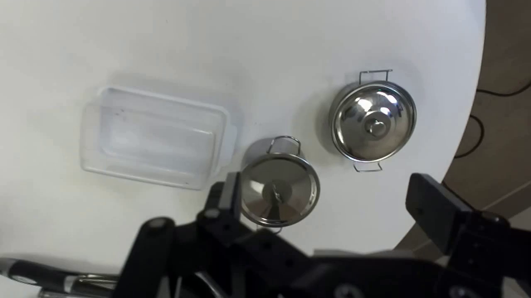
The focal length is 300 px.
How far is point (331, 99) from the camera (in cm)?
38.7
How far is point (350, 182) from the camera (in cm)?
42.7
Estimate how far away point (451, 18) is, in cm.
35.3
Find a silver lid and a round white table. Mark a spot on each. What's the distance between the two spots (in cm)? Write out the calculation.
Silver lid: pixel (364, 137), depth ~ 35.5 cm
Round white table: pixel (248, 45), depth ~ 36.5 cm
Gap in the image plane ~ 17.5 cm
Depth gap = 36.5 - 35.5 = 1.0 cm
Total distance = sqrt(gap in the image plane**2 + depth gap**2) = sqrt(17.5**2 + 1.0**2) = 17.5 cm
